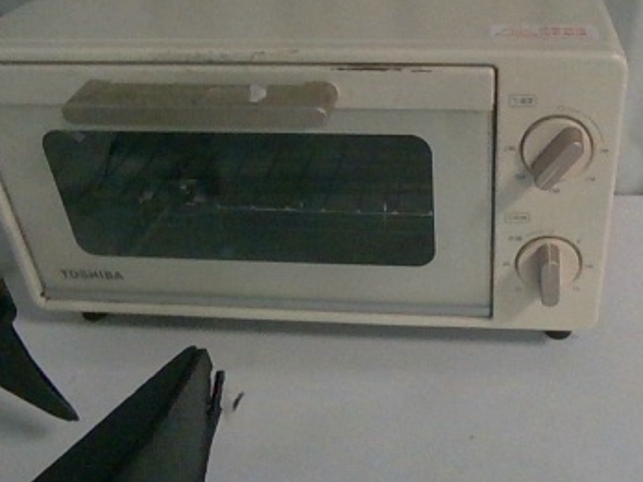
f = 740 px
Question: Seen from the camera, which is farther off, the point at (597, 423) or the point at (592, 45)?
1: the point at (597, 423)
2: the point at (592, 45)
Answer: 1

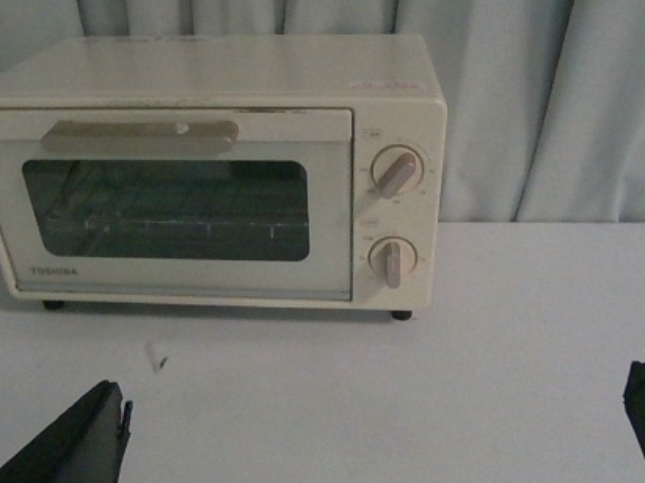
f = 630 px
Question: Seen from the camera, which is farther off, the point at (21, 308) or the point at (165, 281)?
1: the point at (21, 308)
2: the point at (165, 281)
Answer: 1

